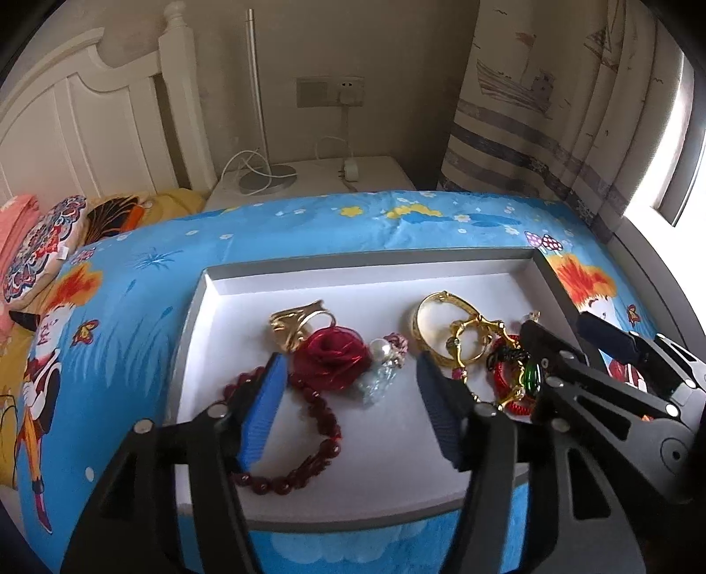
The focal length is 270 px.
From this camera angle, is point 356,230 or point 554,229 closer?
point 356,230

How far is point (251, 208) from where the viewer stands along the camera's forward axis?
28.5 cm

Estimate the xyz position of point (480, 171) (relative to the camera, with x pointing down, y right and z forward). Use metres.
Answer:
(-0.238, 0.258, 0.465)

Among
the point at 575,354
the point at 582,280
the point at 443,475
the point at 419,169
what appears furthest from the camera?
the point at 419,169

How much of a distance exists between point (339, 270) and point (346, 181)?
47.9 cm

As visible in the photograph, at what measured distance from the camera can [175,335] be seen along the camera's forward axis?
18.1cm

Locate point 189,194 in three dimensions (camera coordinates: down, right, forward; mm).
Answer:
(-262, -440, 614)

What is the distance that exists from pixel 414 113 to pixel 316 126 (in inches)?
11.13

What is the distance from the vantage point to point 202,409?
14.4 centimetres

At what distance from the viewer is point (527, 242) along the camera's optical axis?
0.859ft

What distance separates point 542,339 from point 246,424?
0.147m

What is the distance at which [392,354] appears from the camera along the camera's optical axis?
0.518 ft

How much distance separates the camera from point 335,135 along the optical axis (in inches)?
26.45

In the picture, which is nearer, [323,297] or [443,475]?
[443,475]

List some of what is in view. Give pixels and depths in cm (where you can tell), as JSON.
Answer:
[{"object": "white headboard", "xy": [88, 132]}, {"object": "curtain", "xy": [551, 110], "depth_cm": 33.6}, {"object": "red fabric rose", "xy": [331, 360], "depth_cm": 14.9}, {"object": "pearl", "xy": [380, 348], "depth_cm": 15.1}, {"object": "dark red bead bracelet", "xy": [308, 441]}]

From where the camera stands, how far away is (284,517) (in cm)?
10.7

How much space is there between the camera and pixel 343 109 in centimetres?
61.8

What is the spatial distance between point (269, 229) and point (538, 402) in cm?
25.4
